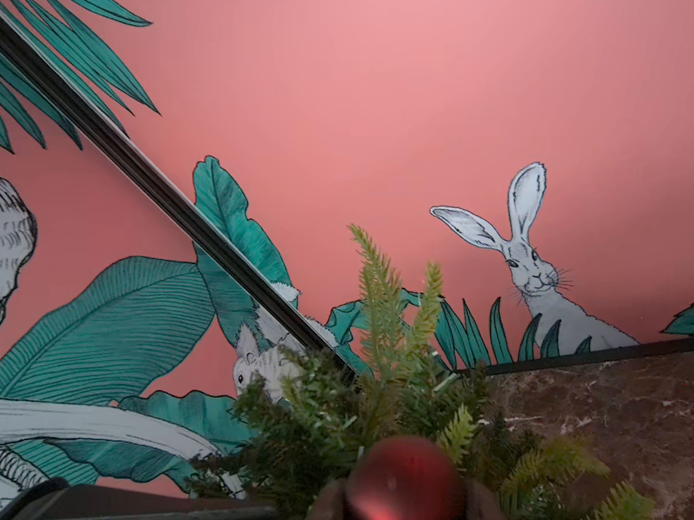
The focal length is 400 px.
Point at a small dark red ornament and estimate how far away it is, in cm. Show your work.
Pixel: (404, 491)
Edges: (347, 511), (464, 511)
Apparent size = 464 - 347 = 117 px
Real size ≈ 2.4 cm
Distance = focal length * real size / apparent size = 400 * 2.4 / 117 = 8.2 cm
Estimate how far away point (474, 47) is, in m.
0.400
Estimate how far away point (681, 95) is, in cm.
35.5
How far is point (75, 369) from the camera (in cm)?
59.9
